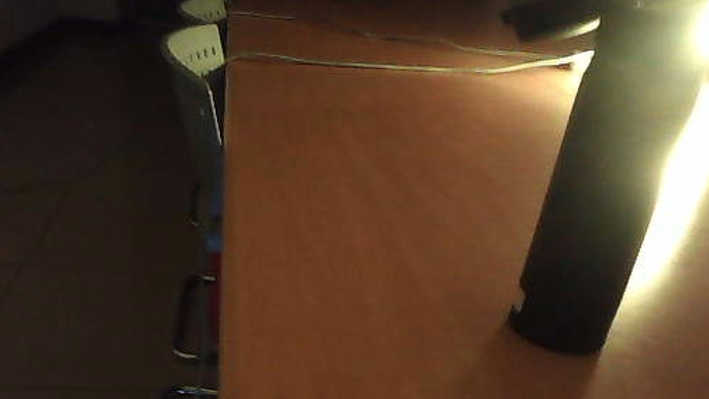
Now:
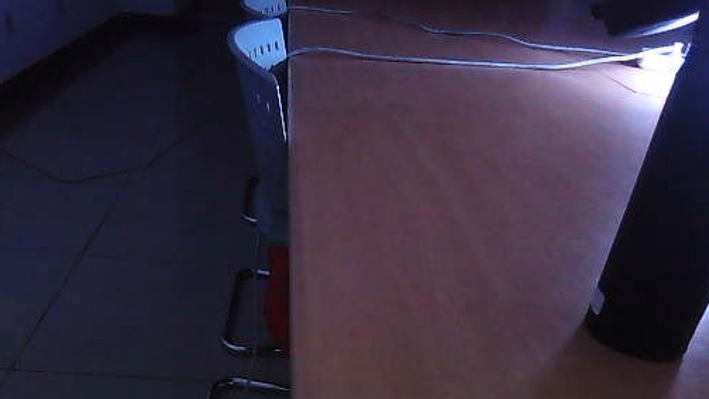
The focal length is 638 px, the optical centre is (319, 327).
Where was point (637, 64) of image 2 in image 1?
[570, 67]
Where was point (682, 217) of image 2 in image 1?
[593, 215]
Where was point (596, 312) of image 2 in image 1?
[518, 309]
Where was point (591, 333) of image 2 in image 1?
[514, 330]
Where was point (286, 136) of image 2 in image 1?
[222, 141]
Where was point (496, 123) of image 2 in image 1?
[431, 126]
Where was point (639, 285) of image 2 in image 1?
[556, 281]
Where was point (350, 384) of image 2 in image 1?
[277, 388]
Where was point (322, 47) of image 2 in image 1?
[260, 52]
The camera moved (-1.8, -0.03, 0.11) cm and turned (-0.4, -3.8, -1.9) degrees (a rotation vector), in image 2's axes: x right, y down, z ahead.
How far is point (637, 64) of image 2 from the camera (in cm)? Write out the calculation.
Same point in image 1: (570, 67)
Lens distortion: small
Without the rotation = (570, 67) rotated by (0.4, 3.8, 1.9) degrees = (630, 63)
Disparity in x = 630 - 637 = -7 px, too small to triangulate
Estimated depth ~ 135.9 cm
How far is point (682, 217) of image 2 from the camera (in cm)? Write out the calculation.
Same point in image 1: (593, 215)
Lens distortion: small
Without the rotation = (593, 215) rotated by (0.4, 3.8, 1.9) degrees = (649, 217)
Disparity in x = 649 - 682 = -33 px
Pixels from centre = 649 - 319 = 330 px
Depth = (focal length * move right - pixels from centre * move ahead) / disparity = (638 * (-1.8) - 330 * 0.11) / (-33) = (-1148.4 - 36.3) / (-33) = -1184.7 / (-33) = 35.9 cm
